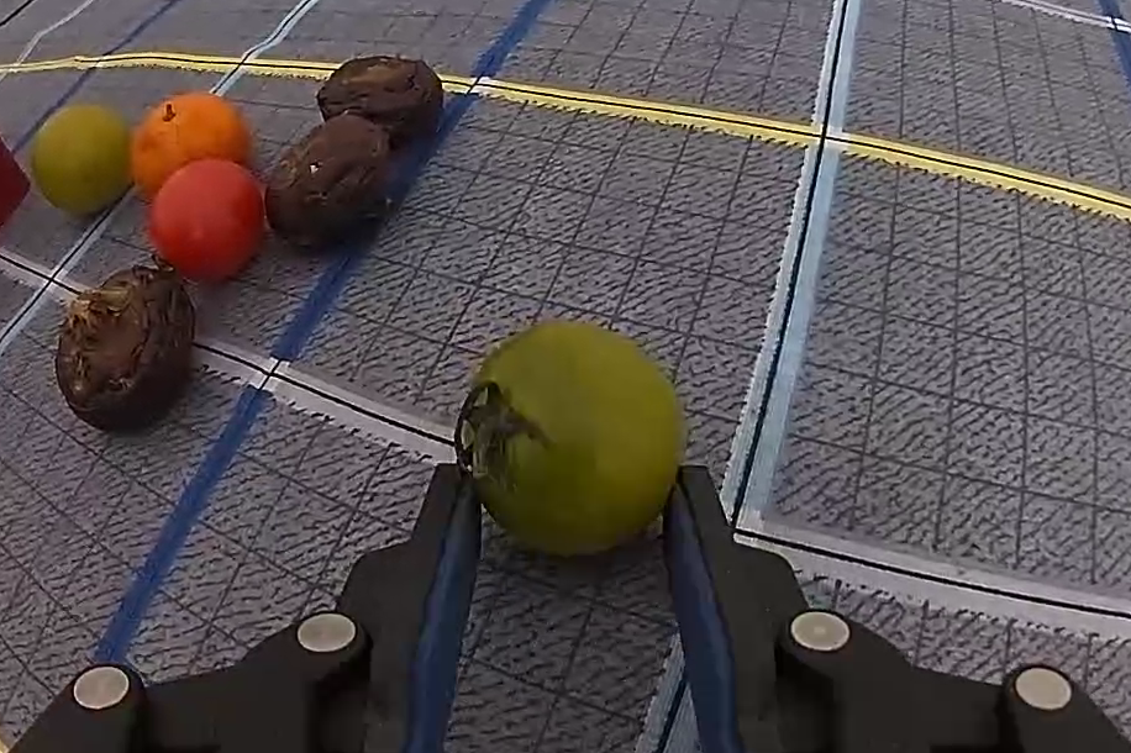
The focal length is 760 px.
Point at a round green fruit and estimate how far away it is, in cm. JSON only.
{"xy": [580, 436], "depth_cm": 10.7}
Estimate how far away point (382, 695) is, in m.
0.07
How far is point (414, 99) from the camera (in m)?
0.19
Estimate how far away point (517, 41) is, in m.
0.24
